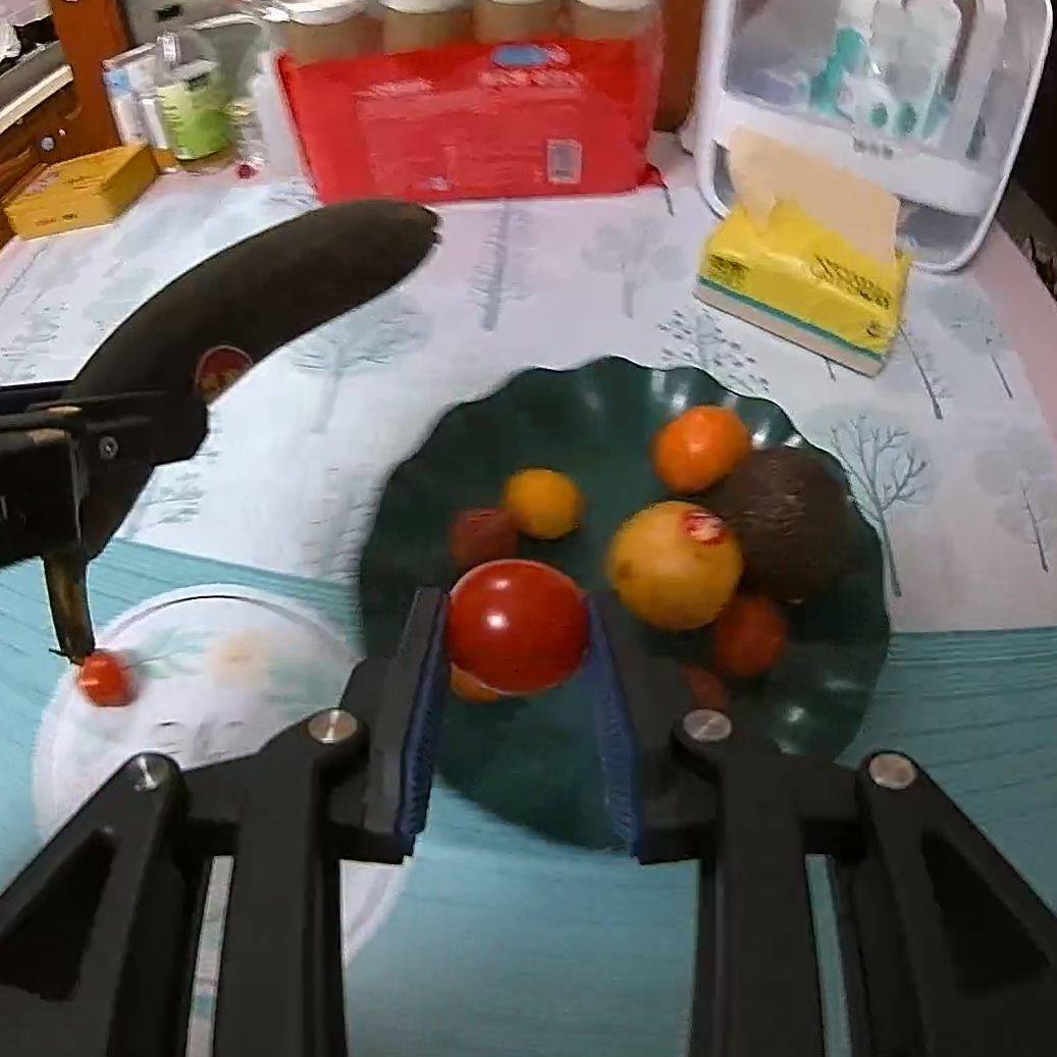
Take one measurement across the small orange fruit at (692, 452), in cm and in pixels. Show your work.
Physical size ≈ 4.7 cm
Opposite edges: (658, 475), (740, 421)
Apparent size = √((740 - 658)² + (475 - 421)²) = 98 px
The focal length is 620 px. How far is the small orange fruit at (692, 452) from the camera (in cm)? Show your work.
Depth = focal length · physical size / apparent size = 620 · 4.7 / 98 = 29.7 cm
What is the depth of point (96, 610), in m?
0.274
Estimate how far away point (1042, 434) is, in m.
0.320
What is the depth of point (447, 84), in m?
0.386
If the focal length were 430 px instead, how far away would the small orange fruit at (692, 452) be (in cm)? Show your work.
Depth = focal length · physical size / apparent size = 430 · 4.7 / 98 = 20.6 cm
